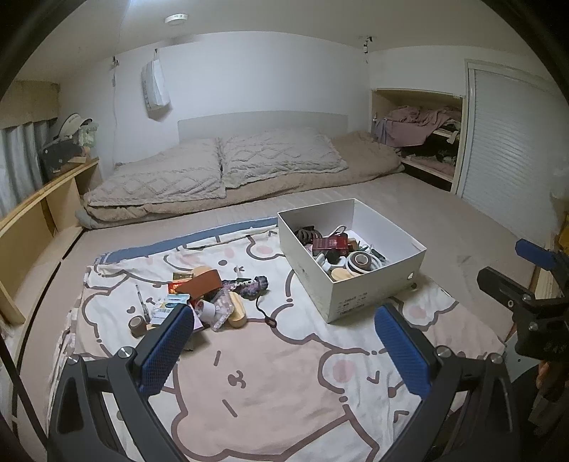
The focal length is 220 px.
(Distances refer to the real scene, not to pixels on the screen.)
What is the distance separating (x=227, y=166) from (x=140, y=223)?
0.47m

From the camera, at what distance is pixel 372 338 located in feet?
1.20

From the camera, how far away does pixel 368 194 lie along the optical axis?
97.9 cm

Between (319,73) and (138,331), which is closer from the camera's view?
(138,331)

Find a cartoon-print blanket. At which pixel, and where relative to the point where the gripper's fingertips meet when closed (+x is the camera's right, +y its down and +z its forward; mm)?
(284, 383), offset (3, 186, 169)

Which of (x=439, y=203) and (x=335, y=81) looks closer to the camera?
(x=439, y=203)

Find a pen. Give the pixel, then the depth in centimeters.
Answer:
(141,296), 45.5 centimeters

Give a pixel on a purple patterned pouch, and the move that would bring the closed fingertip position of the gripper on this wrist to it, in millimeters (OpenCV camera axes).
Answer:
(250, 286), offset (-70, 56, 342)

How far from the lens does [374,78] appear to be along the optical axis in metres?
1.14

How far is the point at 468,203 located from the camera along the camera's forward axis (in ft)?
2.78

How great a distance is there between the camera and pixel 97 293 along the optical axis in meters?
0.42

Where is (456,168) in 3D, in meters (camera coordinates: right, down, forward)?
(0.956, -0.418, 0.877)

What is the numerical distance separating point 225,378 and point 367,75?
1801 mm

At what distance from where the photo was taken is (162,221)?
2.703ft

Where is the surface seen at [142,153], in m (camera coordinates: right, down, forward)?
(-0.797, -0.516, 0.981)

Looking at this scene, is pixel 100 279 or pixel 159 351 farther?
pixel 100 279

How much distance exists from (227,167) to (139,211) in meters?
0.45

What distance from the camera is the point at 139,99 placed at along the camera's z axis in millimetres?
807

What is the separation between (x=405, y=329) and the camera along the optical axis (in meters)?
0.08

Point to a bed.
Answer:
(444,213)

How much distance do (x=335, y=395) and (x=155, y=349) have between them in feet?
1.03
